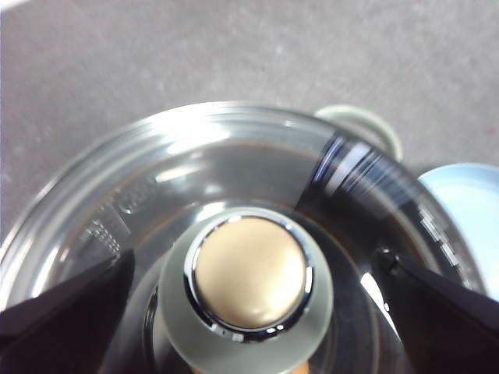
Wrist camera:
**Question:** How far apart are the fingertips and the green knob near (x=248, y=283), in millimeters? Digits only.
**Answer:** 9

